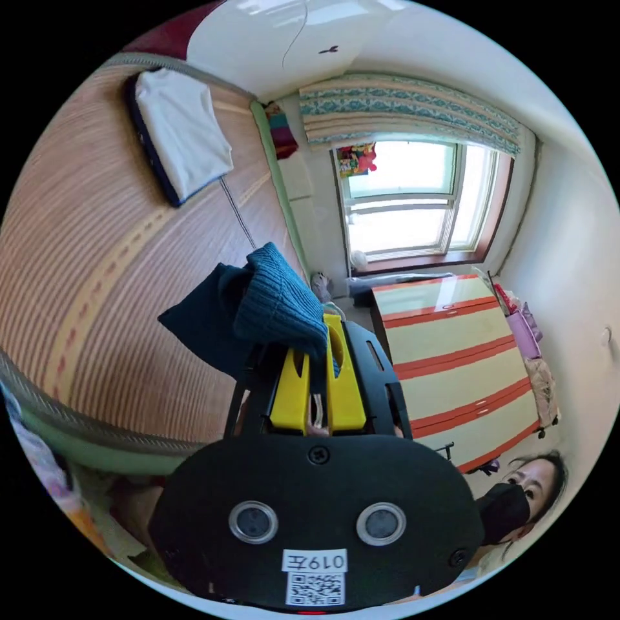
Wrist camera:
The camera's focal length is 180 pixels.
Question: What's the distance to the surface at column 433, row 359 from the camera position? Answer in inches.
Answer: Roughly 70.6 in from the viewpoint.

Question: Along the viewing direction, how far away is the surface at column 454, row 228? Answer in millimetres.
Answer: Its depth is about 2451 mm.

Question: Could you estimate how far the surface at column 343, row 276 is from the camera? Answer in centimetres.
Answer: Its depth is about 290.5 cm.

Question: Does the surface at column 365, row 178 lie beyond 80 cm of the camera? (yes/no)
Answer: yes

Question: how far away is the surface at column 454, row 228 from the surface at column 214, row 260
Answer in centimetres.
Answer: The distance is about 368.8 cm.

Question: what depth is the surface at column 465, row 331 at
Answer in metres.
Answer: That's 1.859 m.

